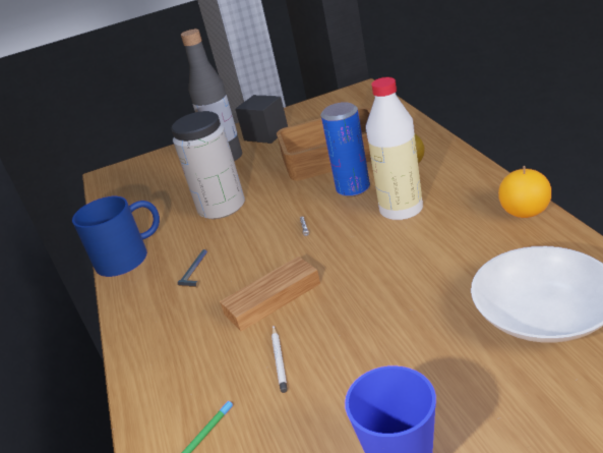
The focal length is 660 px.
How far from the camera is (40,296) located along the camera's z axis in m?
1.136

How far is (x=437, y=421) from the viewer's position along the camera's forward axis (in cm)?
62.7

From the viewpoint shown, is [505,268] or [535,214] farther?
[535,214]

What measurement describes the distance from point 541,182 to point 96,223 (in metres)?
0.625

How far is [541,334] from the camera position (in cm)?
68.7

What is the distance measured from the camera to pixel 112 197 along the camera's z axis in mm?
962

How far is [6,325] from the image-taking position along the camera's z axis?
89.8 centimetres

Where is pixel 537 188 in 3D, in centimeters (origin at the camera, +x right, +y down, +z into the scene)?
(29.5, -4.7, 82.7)

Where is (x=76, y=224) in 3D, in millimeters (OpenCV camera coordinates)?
(-312, -3, 914)

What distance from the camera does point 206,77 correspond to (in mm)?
1096

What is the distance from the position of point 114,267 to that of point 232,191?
0.677 feet

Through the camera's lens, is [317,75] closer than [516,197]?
No

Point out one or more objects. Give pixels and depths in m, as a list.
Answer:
- cup [394,412]: 0.599 m
- mug [114,236]: 0.915 m
- bottle [394,154]: 0.864 m
- bowl [546,293]: 0.735 m

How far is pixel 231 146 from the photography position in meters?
1.162

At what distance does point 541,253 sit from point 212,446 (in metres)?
0.419

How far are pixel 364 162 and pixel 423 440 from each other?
0.513 meters

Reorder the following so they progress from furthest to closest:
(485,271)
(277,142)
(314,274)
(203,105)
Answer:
(277,142) → (203,105) → (314,274) → (485,271)

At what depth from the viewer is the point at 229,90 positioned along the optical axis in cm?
222.8
